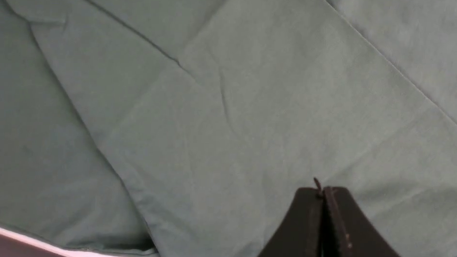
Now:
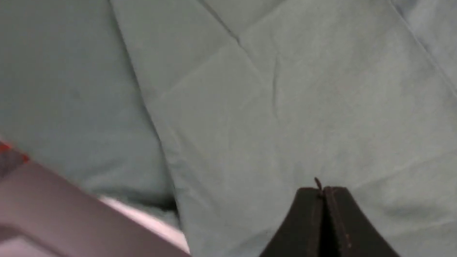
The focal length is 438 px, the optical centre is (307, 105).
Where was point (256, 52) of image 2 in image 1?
[199, 70]
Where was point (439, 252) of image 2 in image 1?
[415, 223]
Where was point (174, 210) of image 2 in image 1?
[152, 247]
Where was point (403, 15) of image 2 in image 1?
[333, 5]
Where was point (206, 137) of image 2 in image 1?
[167, 164]
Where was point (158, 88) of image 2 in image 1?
[107, 127]
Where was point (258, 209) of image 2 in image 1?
[235, 223]
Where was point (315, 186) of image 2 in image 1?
on the gripper
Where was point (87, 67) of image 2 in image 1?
[30, 120]
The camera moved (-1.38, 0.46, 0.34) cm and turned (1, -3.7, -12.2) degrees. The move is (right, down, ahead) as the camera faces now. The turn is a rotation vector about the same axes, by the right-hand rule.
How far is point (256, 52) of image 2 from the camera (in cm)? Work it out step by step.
Match in image 1: (199, 70)
Lens distortion: small
Corrected for the turn = (199, 70) rotated by (-1, 3.7, 12.2) degrees = (237, 59)
Shift in x = 237 − 256 = -19 px
Pixels from centre = 237 − 307 = -70 px
Depth = (focal length × move right − pixels from centre × move ahead) ÷ shift = (438 × (-1.38) − (-70) × 0.34) ÷ (-19) = (-604.44 − (-23.8)) ÷ (-19) = -580.64 ÷ (-19) = 30.6 cm
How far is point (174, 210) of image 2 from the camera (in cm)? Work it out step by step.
Match in image 1: (152, 247)
Lens distortion: small
Corrected for the turn = (152, 247) rotated by (-1, 3.7, 12.2) degrees = (156, 220)
Shift in x = 156 − 174 = -18 px
Pixels from centre = 156 − 307 = -151 px
Depth = (focal length × move right − pixels from centre × move ahead) ÷ shift = (438 × (-1.38) − (-151) × 0.34) ÷ (-18) = (-604.44 − (-51.34)) ÷ (-18) = -553.1 ÷ (-18) = 30.7 cm
